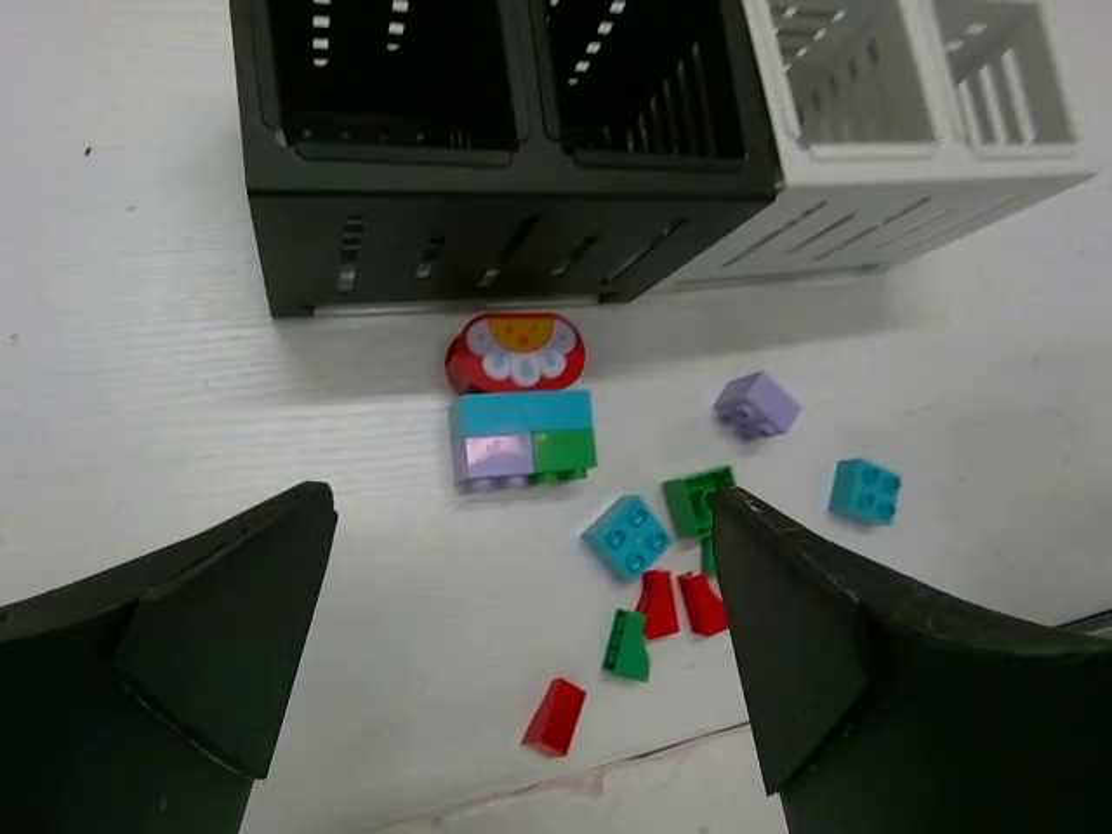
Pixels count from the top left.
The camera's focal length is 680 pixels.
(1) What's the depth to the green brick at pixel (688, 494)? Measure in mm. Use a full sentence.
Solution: In camera coordinates, the green brick at pixel (688, 494) has a depth of 362 mm.
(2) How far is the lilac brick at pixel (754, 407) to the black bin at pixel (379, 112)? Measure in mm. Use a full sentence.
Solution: Taking depth into account, the lilac brick at pixel (754, 407) and the black bin at pixel (379, 112) are 244 mm apart.
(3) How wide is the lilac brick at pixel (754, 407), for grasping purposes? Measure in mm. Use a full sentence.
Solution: To fit around the lilac brick at pixel (754, 407), the fingers should spread 40 mm.
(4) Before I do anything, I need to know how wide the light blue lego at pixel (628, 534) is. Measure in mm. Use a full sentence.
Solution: The true width of the light blue lego at pixel (628, 534) is 35 mm.
